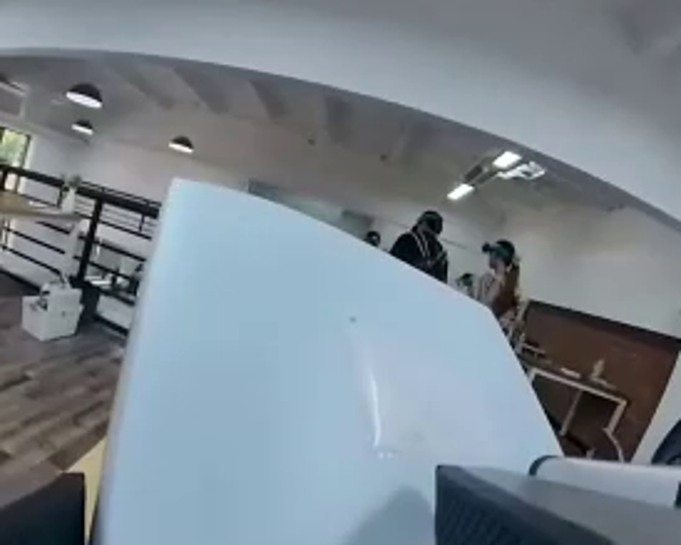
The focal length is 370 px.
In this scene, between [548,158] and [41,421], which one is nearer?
[41,421]

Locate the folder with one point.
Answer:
[282,484]

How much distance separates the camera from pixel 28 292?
2.56 meters

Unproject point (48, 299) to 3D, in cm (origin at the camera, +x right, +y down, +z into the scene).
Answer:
(-184.4, 15.7, 194.0)

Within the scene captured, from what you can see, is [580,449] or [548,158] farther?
[580,449]

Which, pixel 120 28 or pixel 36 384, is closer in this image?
pixel 36 384

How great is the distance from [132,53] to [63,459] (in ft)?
10.03

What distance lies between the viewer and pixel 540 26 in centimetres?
249.9

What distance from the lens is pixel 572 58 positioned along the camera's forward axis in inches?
98.56

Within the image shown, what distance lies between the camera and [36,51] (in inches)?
105.27

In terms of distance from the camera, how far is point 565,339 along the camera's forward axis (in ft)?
16.31

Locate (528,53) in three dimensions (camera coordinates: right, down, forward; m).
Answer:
(1.417, -1.595, 2.513)

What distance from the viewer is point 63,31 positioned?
8.557 ft

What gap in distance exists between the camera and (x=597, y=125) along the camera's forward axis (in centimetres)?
251.6

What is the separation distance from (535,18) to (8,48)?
4.82 meters

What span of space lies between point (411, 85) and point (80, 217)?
8.815ft

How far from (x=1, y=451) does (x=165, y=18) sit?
3.26 m

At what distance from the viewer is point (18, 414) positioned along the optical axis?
1253mm
